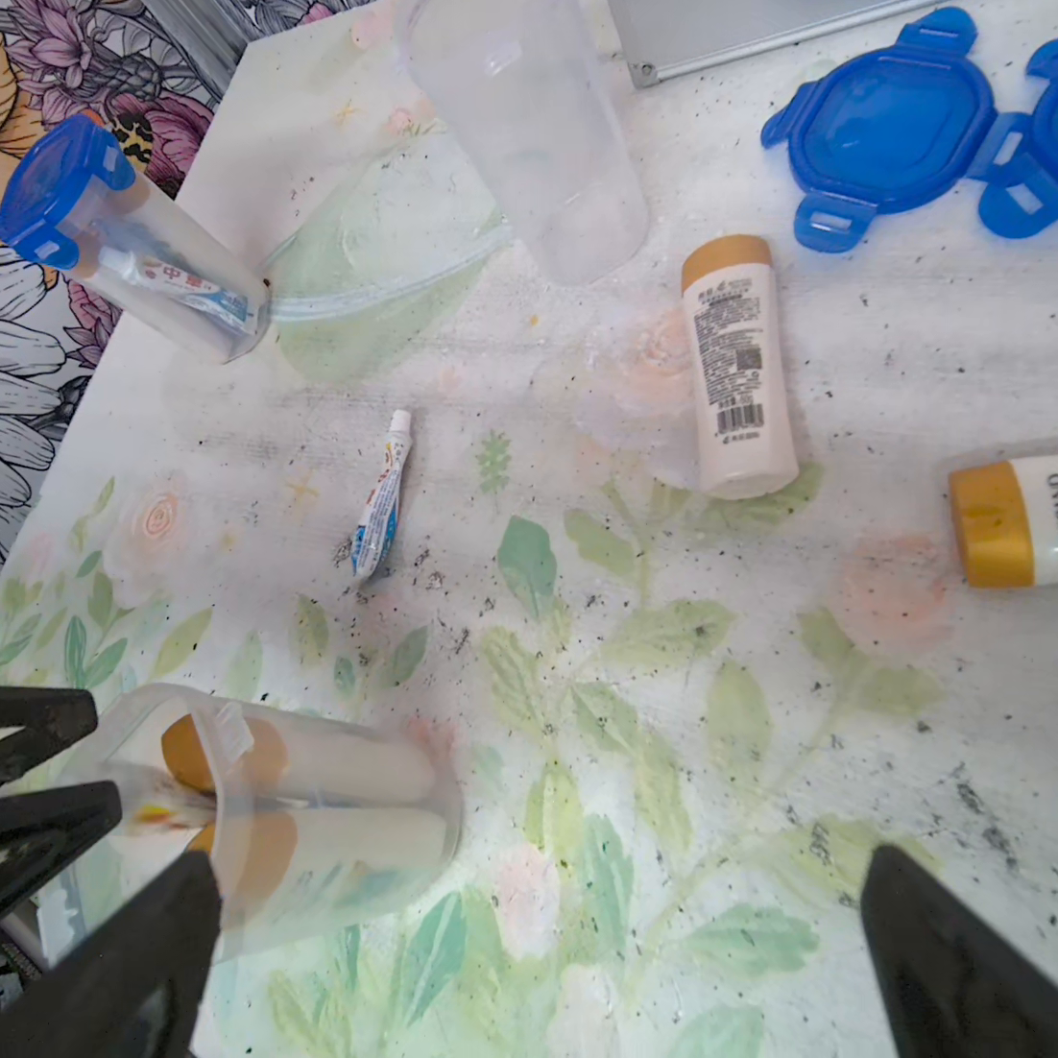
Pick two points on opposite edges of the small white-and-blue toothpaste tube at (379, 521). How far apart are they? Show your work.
Real span: about 9.0 cm
Edges: (360, 580), (411, 422)
Span in pixels = sqrt((411 - 360)^2 + (580 - 422)^2) = 166 px
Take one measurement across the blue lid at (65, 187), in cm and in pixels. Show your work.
Real span: about 8.3 cm
Edges: (18, 254), (107, 129)
Span in pixels = sqrt((107 - 18)^2 + (254 - 129)^2) = 153 px
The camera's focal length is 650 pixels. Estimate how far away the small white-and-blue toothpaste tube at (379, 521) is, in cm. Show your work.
Distance = focal length * real span / span in pixels = 650 * 9.0 / 166 = 35.2 cm
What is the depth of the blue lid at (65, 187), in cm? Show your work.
Distance = focal length * real span / span in pixels = 650 * 8.3 / 153 = 35.3 cm
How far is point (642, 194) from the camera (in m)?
0.371
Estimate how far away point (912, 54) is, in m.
0.311
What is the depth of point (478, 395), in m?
0.374
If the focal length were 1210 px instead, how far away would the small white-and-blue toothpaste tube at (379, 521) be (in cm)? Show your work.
Distance = focal length * real span / span in pixels = 1210 * 9.0 / 166 = 65.6 cm
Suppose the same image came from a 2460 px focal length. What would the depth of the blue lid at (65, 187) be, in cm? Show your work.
Distance = focal length * real span / span in pixels = 2460 * 8.3 / 153 = 133.5 cm
